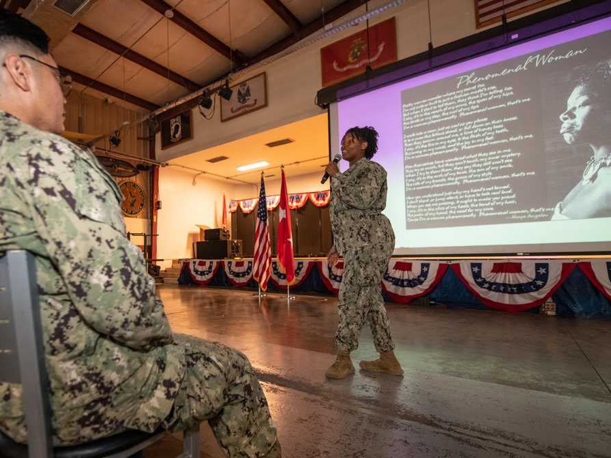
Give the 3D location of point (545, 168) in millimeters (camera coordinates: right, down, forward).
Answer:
(2424, -609, 3131)

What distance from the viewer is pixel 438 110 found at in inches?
146

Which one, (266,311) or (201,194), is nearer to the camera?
(266,311)

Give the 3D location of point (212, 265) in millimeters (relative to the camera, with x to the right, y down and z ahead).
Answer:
(-2121, 835, 7157)

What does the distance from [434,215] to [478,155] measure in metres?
0.80

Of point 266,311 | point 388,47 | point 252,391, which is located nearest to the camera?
point 252,391

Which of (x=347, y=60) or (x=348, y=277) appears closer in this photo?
(x=348, y=277)

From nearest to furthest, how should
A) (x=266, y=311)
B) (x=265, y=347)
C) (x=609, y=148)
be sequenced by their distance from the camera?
(x=265, y=347), (x=609, y=148), (x=266, y=311)

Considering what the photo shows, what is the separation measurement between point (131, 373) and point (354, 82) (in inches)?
185

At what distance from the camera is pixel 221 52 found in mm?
6510

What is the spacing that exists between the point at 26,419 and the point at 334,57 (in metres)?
6.06

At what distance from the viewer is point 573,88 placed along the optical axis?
10.1 feet

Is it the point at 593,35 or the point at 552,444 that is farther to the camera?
the point at 593,35

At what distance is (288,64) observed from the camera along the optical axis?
6056mm

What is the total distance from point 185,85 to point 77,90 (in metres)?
2.47

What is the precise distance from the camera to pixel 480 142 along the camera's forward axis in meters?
3.42

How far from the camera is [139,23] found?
5.67 metres

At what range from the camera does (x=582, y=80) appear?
3034 millimetres

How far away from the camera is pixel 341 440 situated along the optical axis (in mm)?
1170

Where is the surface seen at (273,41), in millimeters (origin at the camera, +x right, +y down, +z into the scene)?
(-654, -3891, 6486)

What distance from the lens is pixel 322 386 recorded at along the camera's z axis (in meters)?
1.64

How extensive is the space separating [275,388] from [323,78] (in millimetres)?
5295

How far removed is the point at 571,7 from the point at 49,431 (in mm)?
4720
